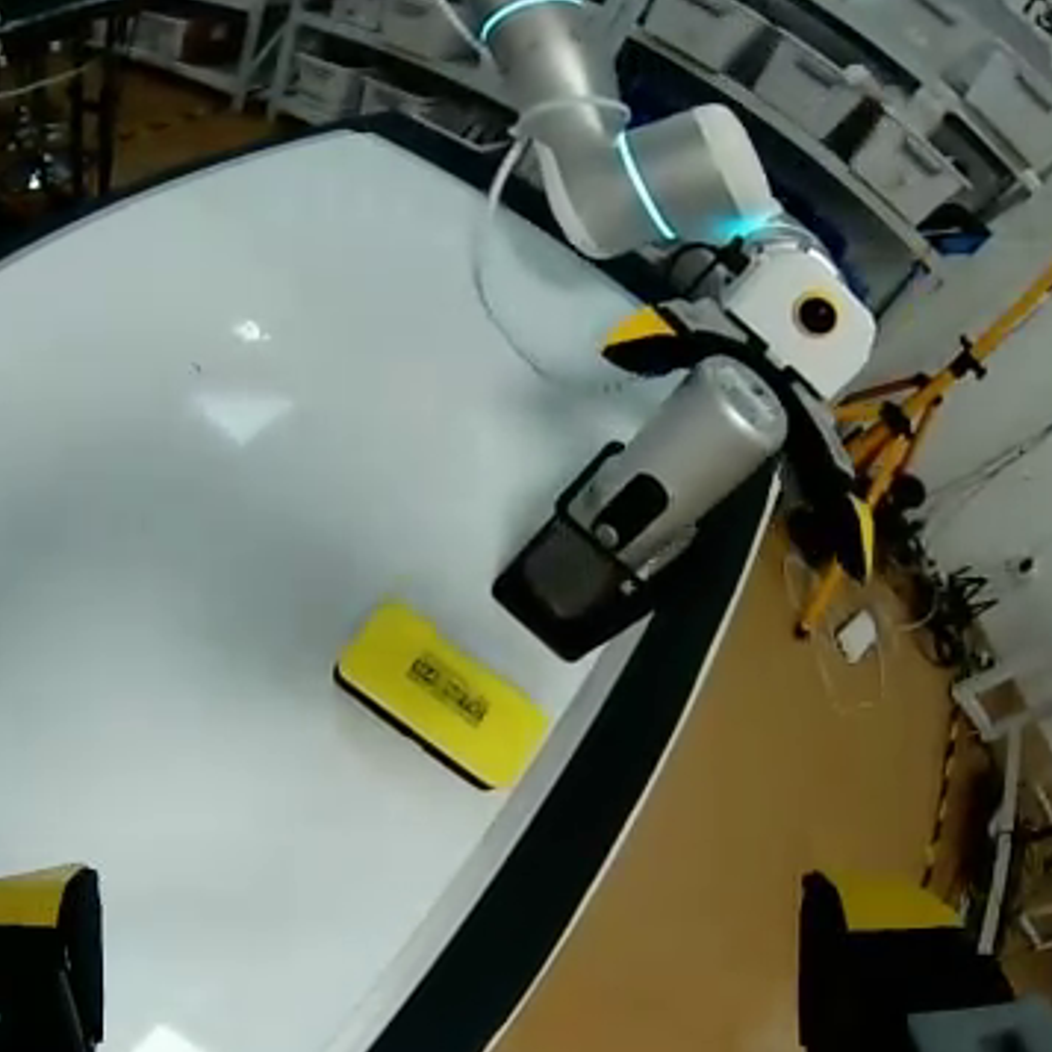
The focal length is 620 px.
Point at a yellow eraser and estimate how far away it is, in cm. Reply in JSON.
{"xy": [472, 717], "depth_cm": 31.7}
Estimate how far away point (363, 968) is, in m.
0.269
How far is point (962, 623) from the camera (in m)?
1.954
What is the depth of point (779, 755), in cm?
141.9
